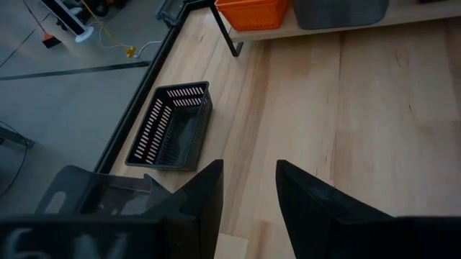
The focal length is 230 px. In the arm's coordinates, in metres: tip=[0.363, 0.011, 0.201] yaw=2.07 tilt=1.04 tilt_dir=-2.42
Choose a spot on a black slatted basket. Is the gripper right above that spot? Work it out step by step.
Black slatted basket: pixel (171, 126)
Going straight down, the gripper lands at: (303, 251)
Offset right in the picture ≈ -0.205 m
Offset up in the picture ≈ 0.227 m
Picture right, in the arm's axes = (cos(yaw), sin(yaw)) = (cos(2.07), sin(2.07)) = (-0.479, 0.878)
Picture up, in the arm's axes = (-sin(yaw), cos(yaw)) = (-0.878, -0.479)
Move = offset right × picture right + offset up × picture up = -0.205 × (-0.479, 0.878) + 0.227 × (-0.878, -0.479) = (-0.101, -0.289) m
New position = tip + move = (0.363, 0.011) + (-0.101, -0.289) = (0.262, -0.278) m
Length of the move = √((-0.101)² + (-0.289)²) = 0.306 m
Lined up (within 0.02 m)? 0.306 ≥ 0.02, so no
